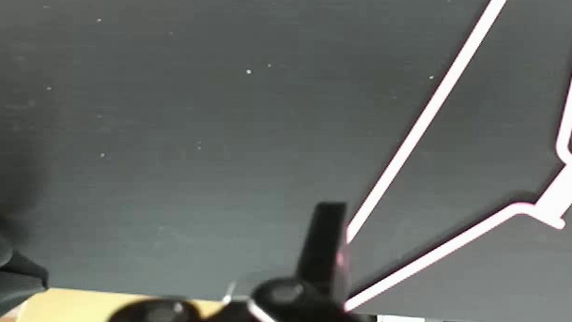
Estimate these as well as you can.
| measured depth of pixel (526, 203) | 46.9cm |
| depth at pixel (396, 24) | 42.5cm |
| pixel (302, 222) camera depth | 52.6cm |
